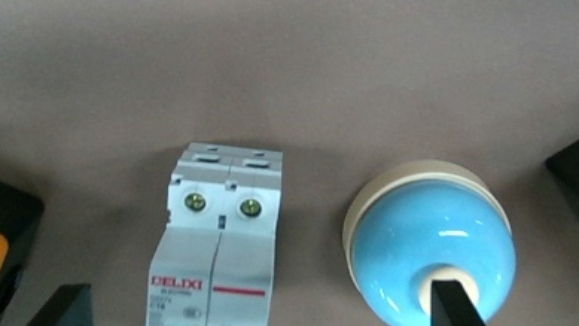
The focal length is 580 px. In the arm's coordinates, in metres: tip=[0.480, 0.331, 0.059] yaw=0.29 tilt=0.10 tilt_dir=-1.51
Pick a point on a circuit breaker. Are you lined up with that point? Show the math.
Circuit breaker: at (210, 295)
Spot straight below the gripper: (262, 287)
Gap right in the picture ≈ -0.014 m
Gap up in the picture ≈ -0.002 m
Picture right, in the arm's axes = (cos(yaw), sin(yaw)) = (cos(0.29), sin(0.29)) = (0.958, 0.286)
Picture up, in the arm's axes = (-sin(yaw), cos(yaw)) = (-0.286, 0.958)
Move = gap right × picture right + gap up × picture up = -0.014 × (0.958, 0.286) + (-0.002) × (-0.286, 0.958) = (-0.013, -0.006) m
Goal = tip + move = (0.480, 0.331) + (-0.013, -0.006) = (0.467, 0.325) m
Length of the move = √((-0.013)² + (-0.006)²) = 0.014 m
Lined up (within 0.02 m)? 0.014 < 0.02, so yes
